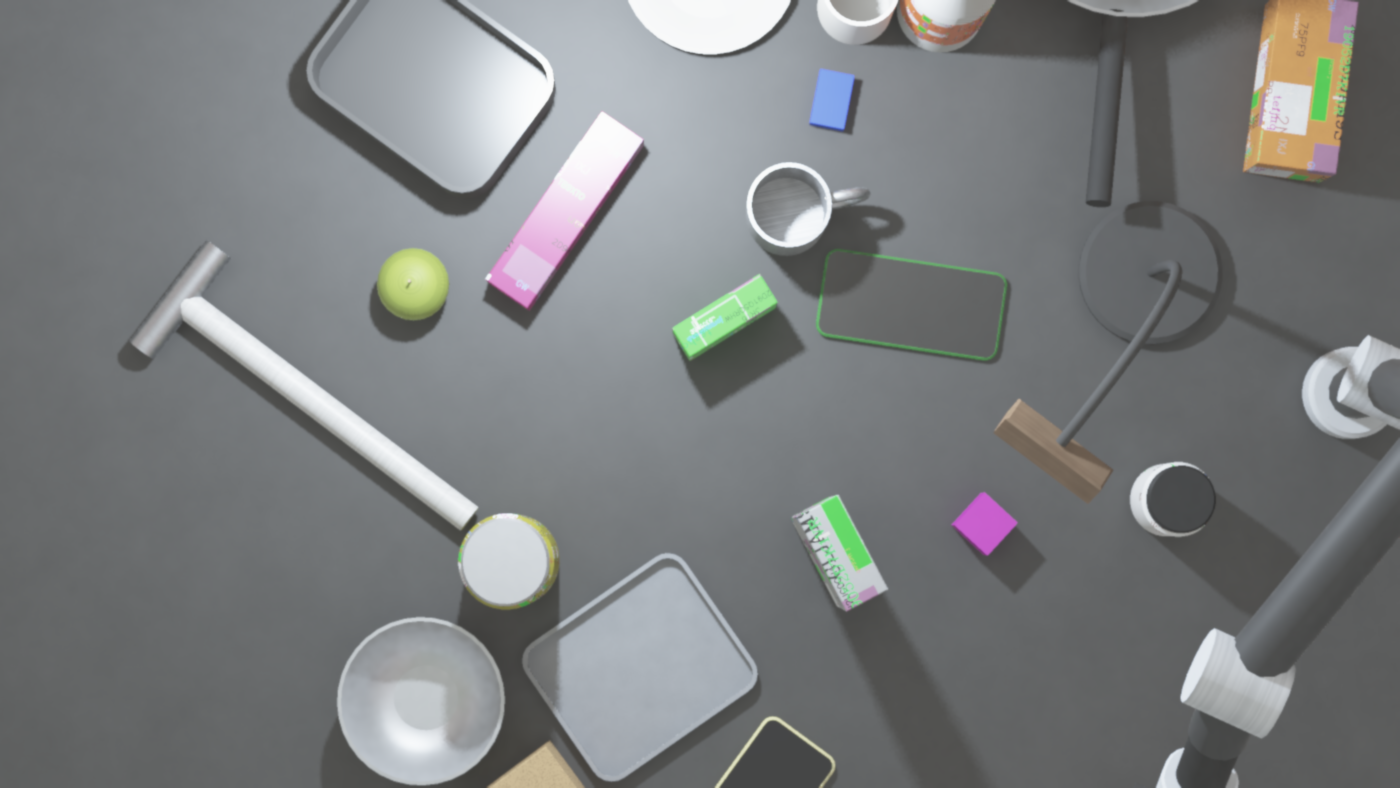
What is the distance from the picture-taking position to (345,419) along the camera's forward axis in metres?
2.740

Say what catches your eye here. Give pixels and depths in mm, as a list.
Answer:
- bin [434,86]: 2774 mm
- phone [911,304]: 2762 mm

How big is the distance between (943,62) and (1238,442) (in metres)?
0.418

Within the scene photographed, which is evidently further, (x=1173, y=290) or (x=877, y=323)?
(x=877, y=323)

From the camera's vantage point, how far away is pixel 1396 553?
2.763 metres

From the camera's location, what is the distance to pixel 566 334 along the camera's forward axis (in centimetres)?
276.9

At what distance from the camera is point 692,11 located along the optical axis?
2777mm

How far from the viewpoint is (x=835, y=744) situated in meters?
2.755

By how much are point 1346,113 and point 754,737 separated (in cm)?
74.9

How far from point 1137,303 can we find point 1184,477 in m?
0.172

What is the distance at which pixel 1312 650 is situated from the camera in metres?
2.759

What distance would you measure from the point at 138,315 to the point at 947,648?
29.90 inches

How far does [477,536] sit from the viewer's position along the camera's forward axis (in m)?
2.624

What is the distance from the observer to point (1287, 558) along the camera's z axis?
2.762 metres

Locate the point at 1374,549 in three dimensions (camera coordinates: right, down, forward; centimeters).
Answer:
(48.8, 11.3, 230.6)

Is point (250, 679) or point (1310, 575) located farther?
point (250, 679)

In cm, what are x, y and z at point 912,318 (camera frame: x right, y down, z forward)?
(18.4, -6.5, 276.2)
